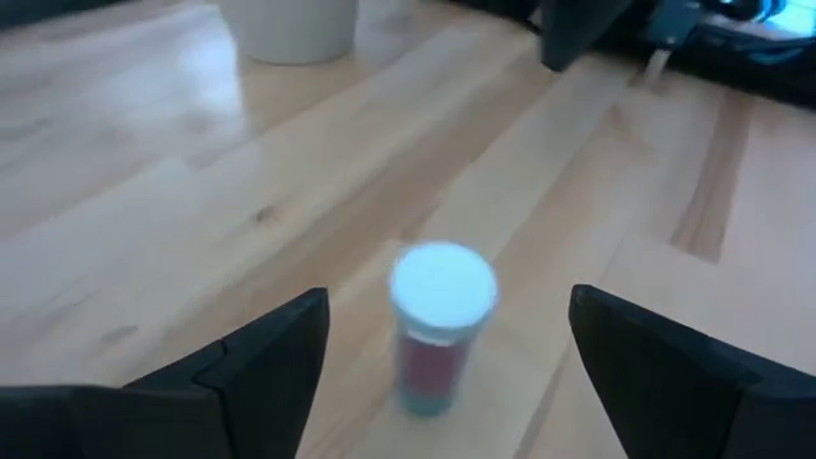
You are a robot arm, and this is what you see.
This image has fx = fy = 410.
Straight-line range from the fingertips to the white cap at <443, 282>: 0.9 centimeters.
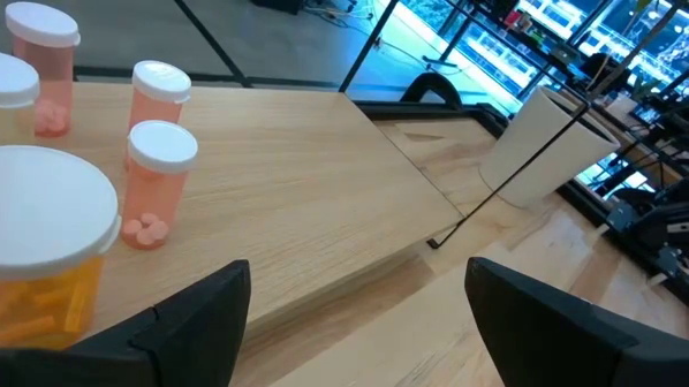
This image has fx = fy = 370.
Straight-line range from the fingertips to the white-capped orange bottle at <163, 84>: 13.3 centimeters.
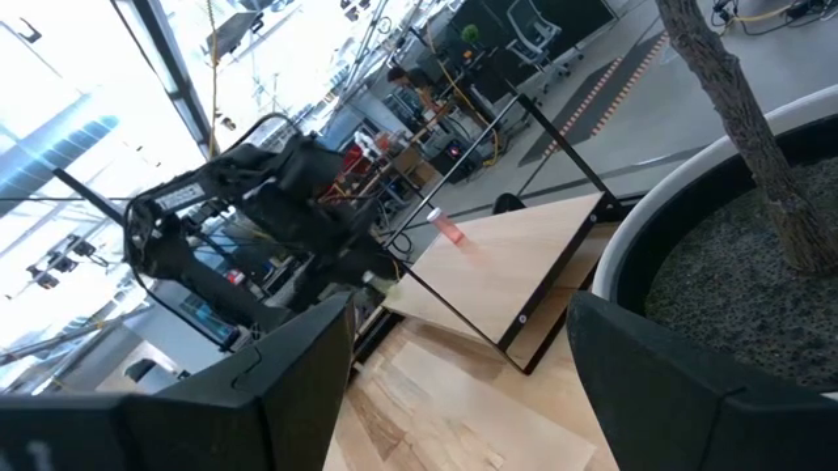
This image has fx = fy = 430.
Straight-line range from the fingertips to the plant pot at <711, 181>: 14.2 centimeters.
